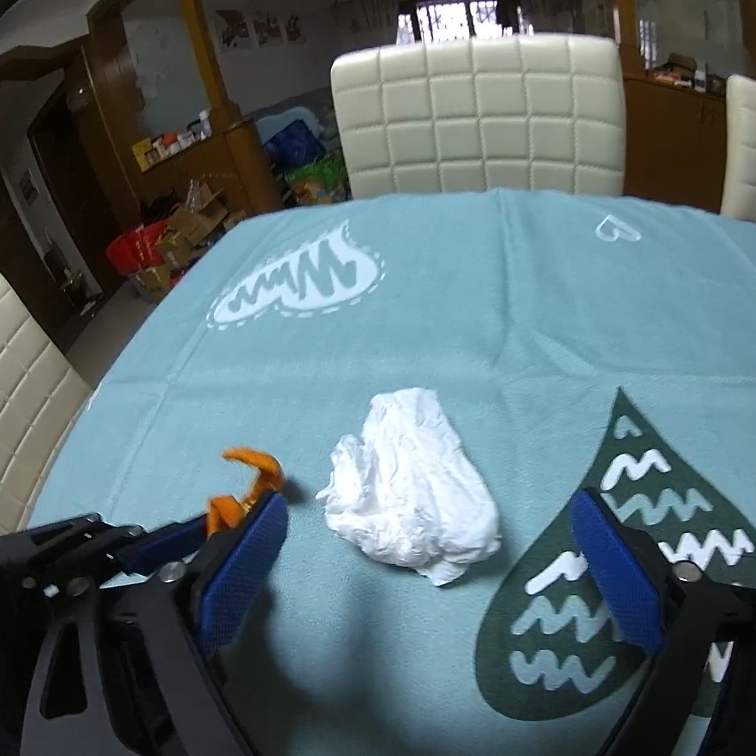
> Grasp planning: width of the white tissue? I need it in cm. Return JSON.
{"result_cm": 5.9}
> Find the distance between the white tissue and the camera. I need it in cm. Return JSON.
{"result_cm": 13.5}
